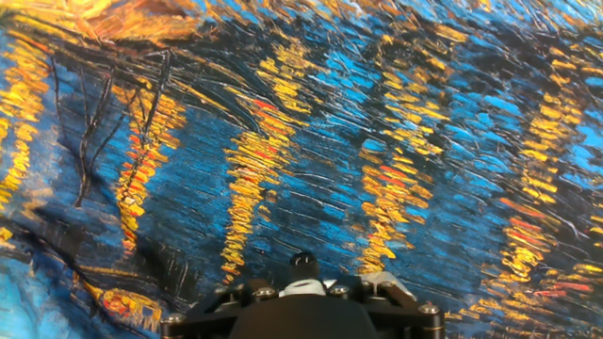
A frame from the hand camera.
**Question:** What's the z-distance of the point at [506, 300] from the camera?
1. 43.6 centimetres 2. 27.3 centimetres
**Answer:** 1

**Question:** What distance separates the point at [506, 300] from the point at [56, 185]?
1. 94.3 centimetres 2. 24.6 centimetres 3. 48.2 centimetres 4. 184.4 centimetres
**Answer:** 3

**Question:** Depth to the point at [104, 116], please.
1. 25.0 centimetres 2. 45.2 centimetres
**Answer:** 2

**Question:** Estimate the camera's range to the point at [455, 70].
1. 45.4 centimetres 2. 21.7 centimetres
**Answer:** 1

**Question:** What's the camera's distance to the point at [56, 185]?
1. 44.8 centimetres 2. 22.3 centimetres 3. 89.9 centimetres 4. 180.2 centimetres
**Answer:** 1

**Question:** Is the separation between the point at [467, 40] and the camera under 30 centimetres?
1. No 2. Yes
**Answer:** 1

